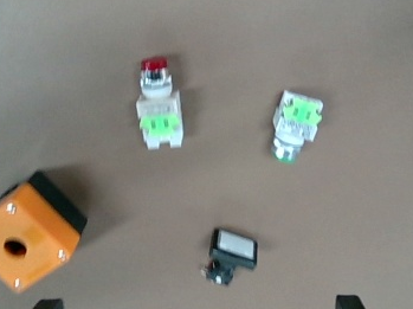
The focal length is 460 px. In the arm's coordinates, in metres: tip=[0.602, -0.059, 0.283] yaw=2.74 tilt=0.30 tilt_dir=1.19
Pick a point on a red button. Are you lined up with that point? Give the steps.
Red button: pixel (158, 109)
Where the gripper would land: (217, 82)
Gap right in the picture ≈ -0.052 m
Gap up in the picture ≈ -0.016 m
Picture right, in the arm's axes = (cos(yaw), sin(yaw)) = (cos(2.74), sin(2.74)) = (-0.920, 0.391)
Picture up, in the arm's axes = (-sin(yaw), cos(yaw)) = (-0.391, -0.920)
Move = gap right × picture right + gap up × picture up = -0.052 × (-0.920, 0.391) + (-0.016) × (-0.391, -0.920) = (0.054, -0.006) m
Goal = tip + move = (0.602, -0.059) + (0.054, -0.006) = (0.656, -0.065) m
Length of the move = √(0.054² + (-0.006)²) = 0.054 m
Lined up (within 0.02 m)? 0.054 ≥ 0.02, so no
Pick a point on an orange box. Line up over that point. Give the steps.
Orange box: pixel (22, 230)
Where the gripper would land: (217, 82)
Gap right in the picture ≈ -0.181 m
Gap up in the picture ≈ -0.117 m
Picture right, in the arm's axes = (cos(yaw), sin(yaw)) = (cos(2.74), sin(2.74)) = (-0.920, 0.391)
Picture up, in the arm's axes = (-sin(yaw), cos(yaw)) = (-0.391, -0.920)
Move = gap right × picture right + gap up × picture up = -0.181 × (-0.920, 0.391) + (-0.117) × (-0.391, -0.920) = (0.212, 0.037) m
Goal = tip + move = (0.602, -0.059) + (0.212, 0.037) = (0.814, -0.022) m
Length of the move = √(0.212² + 0.037²) = 0.215 m
Lined up to begin with (within 0.02 m)? 0.215 ≥ 0.02, so no
